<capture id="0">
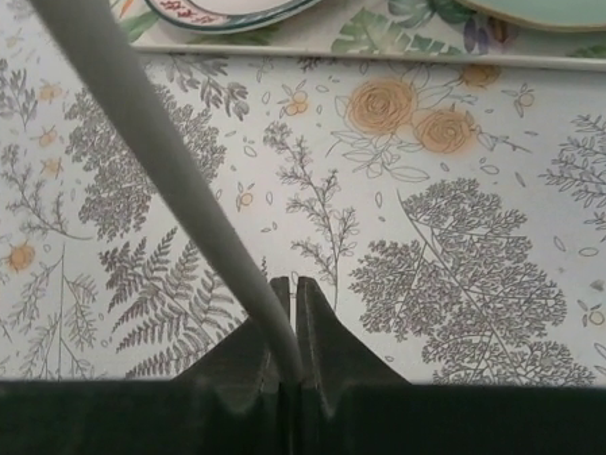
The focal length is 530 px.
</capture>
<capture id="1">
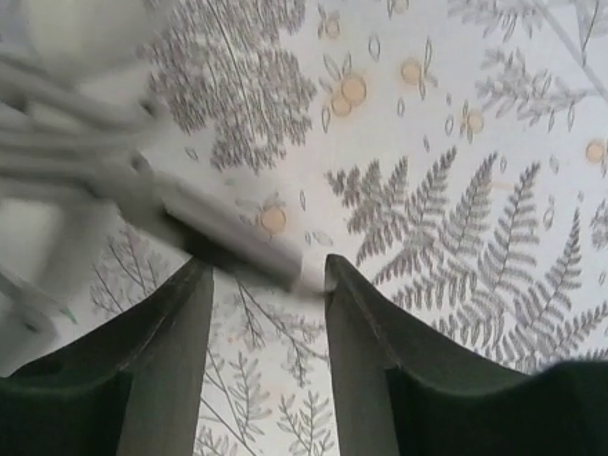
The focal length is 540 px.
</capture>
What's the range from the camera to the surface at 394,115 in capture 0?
29.5 cm
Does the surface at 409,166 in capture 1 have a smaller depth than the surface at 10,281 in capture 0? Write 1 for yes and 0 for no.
1
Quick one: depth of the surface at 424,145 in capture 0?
28.2 cm
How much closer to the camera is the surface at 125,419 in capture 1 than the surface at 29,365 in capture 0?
24.5 cm
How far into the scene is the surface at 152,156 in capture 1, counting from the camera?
20.4 cm
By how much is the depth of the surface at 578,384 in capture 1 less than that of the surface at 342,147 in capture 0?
26.4 cm
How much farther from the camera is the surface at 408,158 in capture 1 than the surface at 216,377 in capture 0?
14.2 cm
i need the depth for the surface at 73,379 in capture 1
6.6 cm
